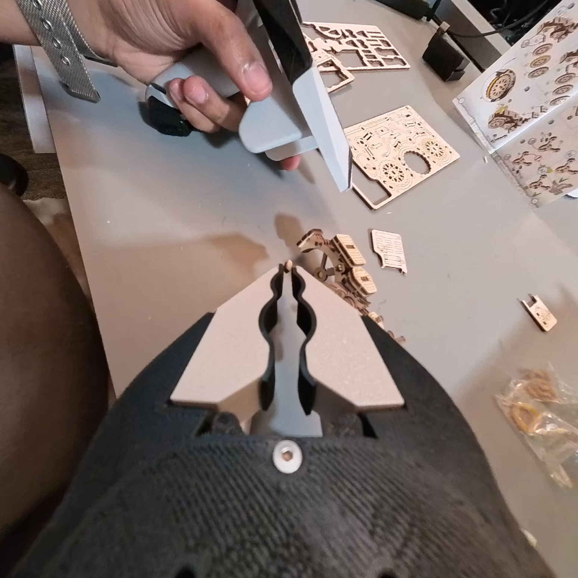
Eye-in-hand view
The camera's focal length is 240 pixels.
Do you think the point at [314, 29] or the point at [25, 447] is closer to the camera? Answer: The point at [25, 447].
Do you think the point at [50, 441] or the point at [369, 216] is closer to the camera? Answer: The point at [50, 441].
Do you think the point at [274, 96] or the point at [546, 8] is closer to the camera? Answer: The point at [274, 96].
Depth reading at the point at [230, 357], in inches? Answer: About 3.0in.
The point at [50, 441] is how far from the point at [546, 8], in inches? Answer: About 88.5in.
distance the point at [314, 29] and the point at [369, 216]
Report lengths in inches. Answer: About 11.2in.
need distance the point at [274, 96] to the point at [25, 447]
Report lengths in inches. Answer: About 8.5in.
